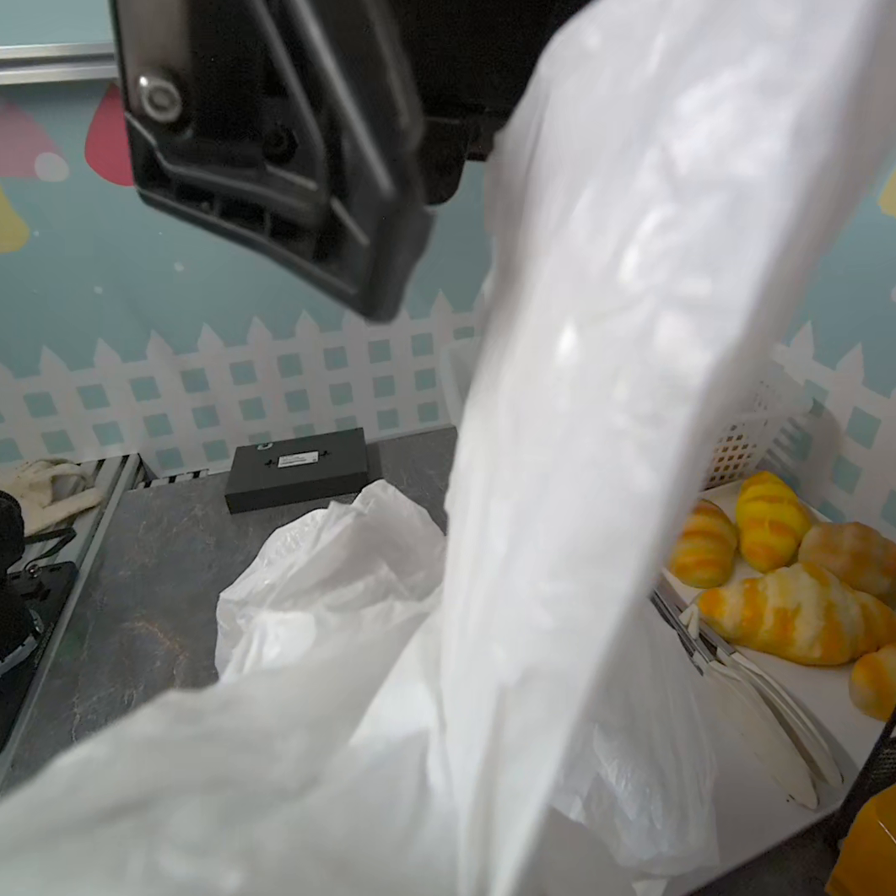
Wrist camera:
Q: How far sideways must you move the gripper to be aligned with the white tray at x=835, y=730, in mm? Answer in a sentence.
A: Measured sideways from the fingers, the position of the white tray at x=835, y=730 is 261 mm to the right.
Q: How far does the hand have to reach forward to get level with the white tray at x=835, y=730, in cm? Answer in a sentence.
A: To be level with the white tray at x=835, y=730, the gripper must still advance 19.8 cm.
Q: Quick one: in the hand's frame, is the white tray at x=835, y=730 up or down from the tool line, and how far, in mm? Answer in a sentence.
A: The up/down move of the end effector in its own frame that lines it up with the white tray at x=835, y=730 is 249 mm down.
